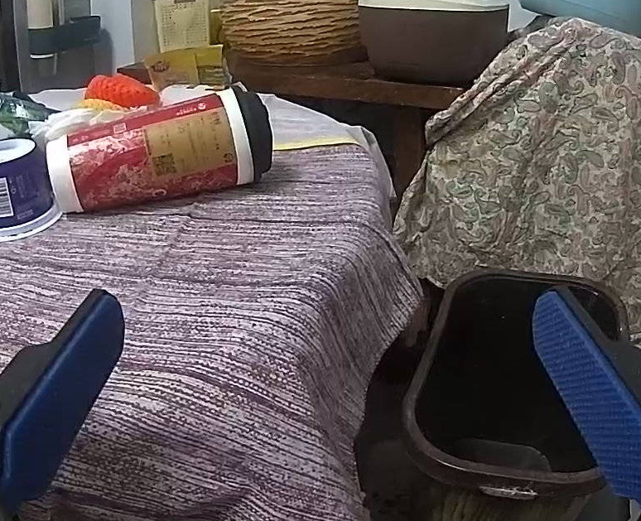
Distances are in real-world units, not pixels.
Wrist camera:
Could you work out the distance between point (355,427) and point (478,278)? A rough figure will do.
30 cm
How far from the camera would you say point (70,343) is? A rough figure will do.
9 cm
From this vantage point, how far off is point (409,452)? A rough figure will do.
40 cm
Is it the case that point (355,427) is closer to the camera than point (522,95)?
yes
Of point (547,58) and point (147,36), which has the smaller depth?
point (547,58)
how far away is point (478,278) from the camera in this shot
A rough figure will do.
59 cm
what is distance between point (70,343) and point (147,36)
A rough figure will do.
123 cm
